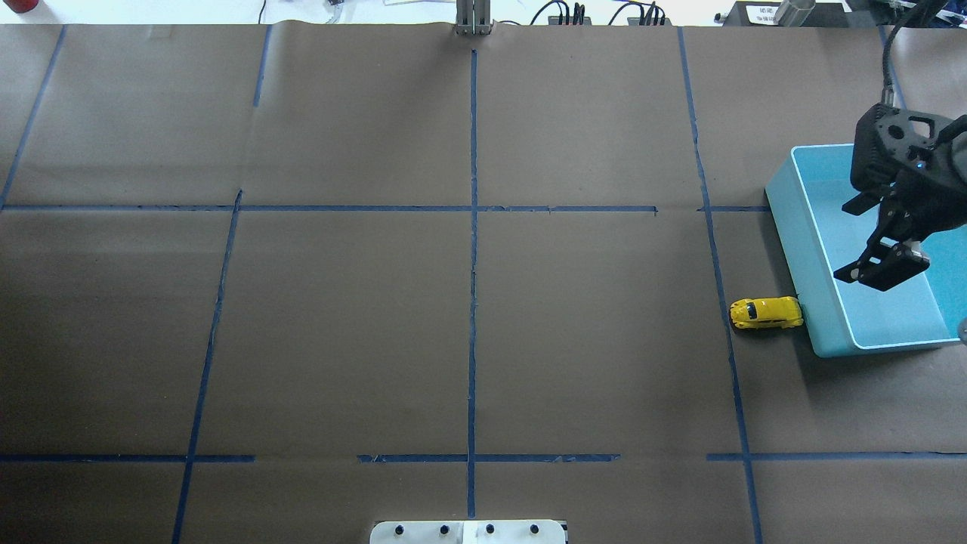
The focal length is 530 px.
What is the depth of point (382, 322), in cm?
82.6
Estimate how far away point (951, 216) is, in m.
0.477
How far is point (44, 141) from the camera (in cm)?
93.3
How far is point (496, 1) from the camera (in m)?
1.189
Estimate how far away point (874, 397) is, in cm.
79.3
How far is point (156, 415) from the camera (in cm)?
77.0
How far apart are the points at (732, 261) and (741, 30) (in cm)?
49.9
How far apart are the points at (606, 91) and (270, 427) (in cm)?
80.7
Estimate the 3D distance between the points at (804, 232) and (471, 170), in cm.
53.8
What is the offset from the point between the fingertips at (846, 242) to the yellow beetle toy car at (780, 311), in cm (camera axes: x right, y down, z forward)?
2.3, 9.5, 18.1
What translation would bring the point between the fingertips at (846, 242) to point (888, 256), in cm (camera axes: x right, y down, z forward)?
-2.6, 2.0, -9.9
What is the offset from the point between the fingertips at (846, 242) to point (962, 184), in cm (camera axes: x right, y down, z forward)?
-1.8, -3.9, -17.1
